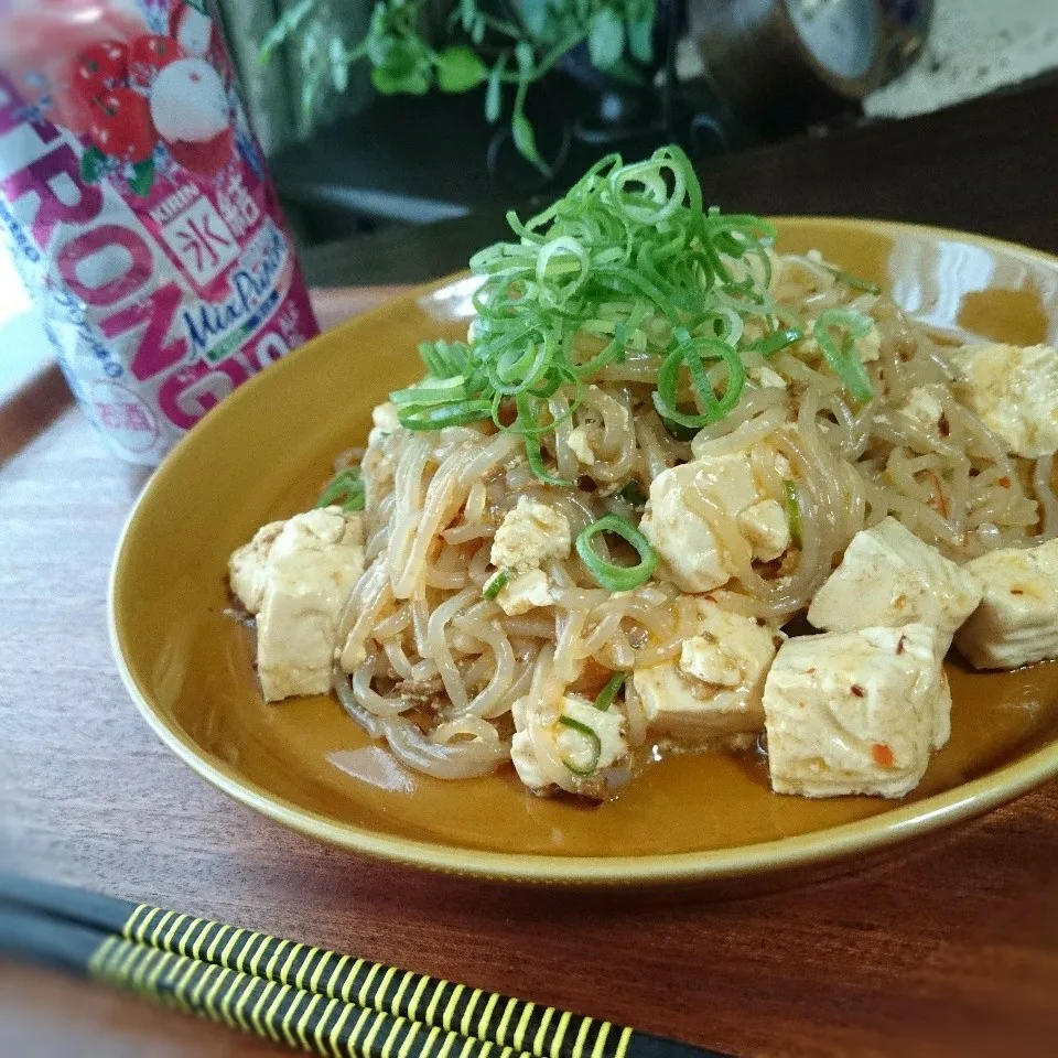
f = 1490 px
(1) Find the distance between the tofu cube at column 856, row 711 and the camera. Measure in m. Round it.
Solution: 0.27
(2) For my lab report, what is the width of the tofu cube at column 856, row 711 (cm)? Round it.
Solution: 3
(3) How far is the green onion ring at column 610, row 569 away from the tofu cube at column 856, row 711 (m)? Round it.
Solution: 0.06
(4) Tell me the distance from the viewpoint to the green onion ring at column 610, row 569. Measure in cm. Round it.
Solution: 29
